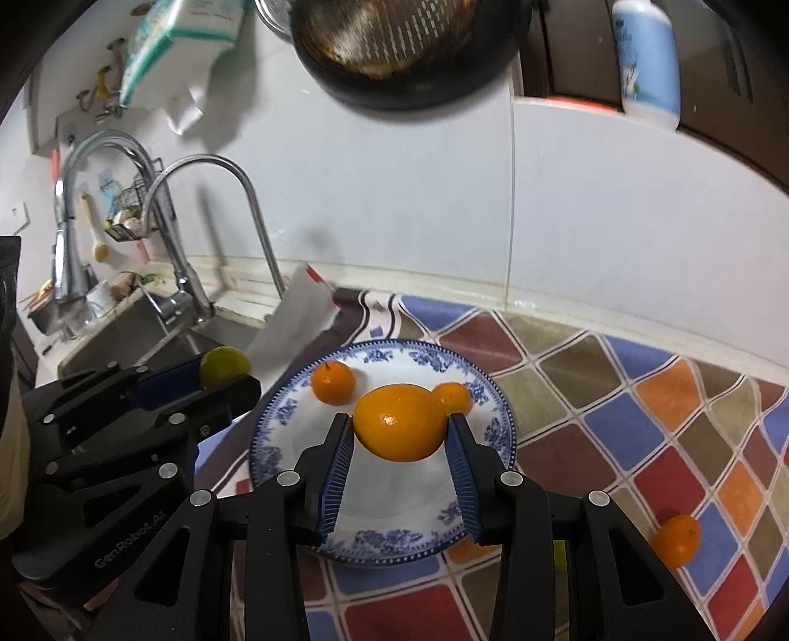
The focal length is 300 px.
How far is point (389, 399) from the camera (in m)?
0.116
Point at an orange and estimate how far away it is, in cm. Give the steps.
Position in the image: (398, 421)
Edge pixels: (399, 383), (399, 461)
Size in pixels = 461 - 383 = 78 px
Actual size ≈ 3.1 cm
Depth = focal length · actual size / size in pixels = 300 · 3.1 / 78 = 11.9 cm
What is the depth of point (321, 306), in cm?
35.7
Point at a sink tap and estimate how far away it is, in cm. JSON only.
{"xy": [226, 163], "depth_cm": 21.3}
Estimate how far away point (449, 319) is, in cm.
31.0
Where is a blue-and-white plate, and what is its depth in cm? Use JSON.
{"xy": [398, 510], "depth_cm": 18.8}
